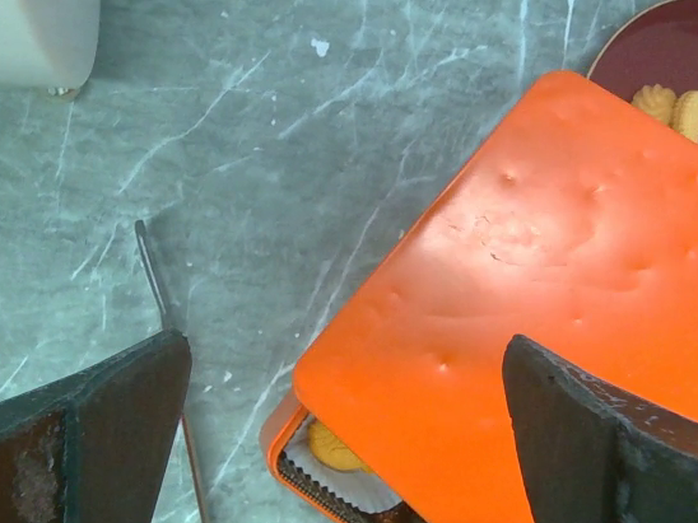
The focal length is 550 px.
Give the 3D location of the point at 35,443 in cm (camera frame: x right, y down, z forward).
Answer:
(-4.6, 2.7, 8.1)

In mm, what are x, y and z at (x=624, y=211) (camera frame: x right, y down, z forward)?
(120, -22, 235)

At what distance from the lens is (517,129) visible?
25.0 cm

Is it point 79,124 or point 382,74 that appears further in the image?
point 382,74

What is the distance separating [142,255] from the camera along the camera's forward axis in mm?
329

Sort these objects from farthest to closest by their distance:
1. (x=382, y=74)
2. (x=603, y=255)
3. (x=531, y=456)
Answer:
(x=382, y=74), (x=603, y=255), (x=531, y=456)

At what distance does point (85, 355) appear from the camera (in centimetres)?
31.7

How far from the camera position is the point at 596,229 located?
234mm

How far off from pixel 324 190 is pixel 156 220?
0.345ft

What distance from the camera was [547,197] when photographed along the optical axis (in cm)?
24.0

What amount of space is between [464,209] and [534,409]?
0.448 feet

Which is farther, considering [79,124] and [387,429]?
[79,124]

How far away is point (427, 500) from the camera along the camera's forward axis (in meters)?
0.218

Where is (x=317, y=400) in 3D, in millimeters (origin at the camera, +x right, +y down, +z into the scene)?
(-13, 58, 227)

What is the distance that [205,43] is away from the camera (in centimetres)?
35.0

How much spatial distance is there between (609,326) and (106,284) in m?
0.269

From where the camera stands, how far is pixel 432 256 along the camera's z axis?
238mm

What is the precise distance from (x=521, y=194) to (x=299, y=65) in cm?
19.0

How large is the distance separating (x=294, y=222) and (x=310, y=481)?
15.7 cm

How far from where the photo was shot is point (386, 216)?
1.209 feet

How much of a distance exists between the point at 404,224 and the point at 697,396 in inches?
8.01

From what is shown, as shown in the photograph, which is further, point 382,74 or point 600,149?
point 382,74

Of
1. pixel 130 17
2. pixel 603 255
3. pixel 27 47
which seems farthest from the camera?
pixel 130 17
